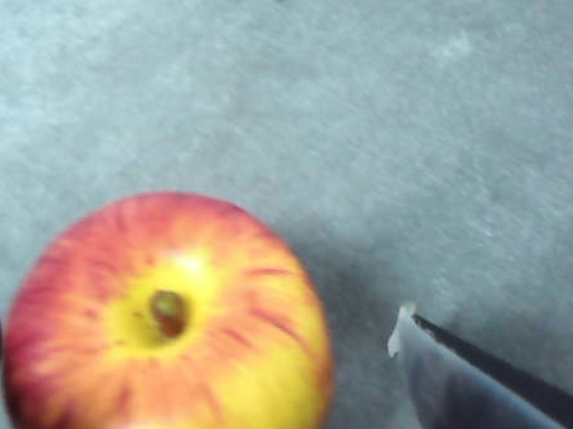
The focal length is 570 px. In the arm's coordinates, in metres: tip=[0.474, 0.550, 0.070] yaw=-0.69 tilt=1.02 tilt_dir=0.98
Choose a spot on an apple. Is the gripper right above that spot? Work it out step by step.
Apple: at (171, 351)
Spot straight below the gripper: (206, 326)
Error right in the picture ≈ -0.002 m
Error up in the picture ≈ -0.018 m
Picture right, in the arm's axes = (cos(yaw), sin(yaw)) = (cos(-0.69), sin(-0.69)) = (0.771, -0.637)
Picture up, in the arm's axes = (-sin(yaw), cos(yaw)) = (0.637, 0.771)
Move = error right × picture right + error up × picture up = -0.002 × (0.771, -0.637) + (-0.018) × (0.637, 0.771) = (-0.013, -0.013) m
New position = tip + move = (0.474, 0.550) + (-0.013, -0.013) = (0.461, 0.537) m
Length of the move = √((-0.013)² + (-0.013)²) = 0.018 m
Lined up (within 0.02 m)? 0.018 < 0.02, so yes
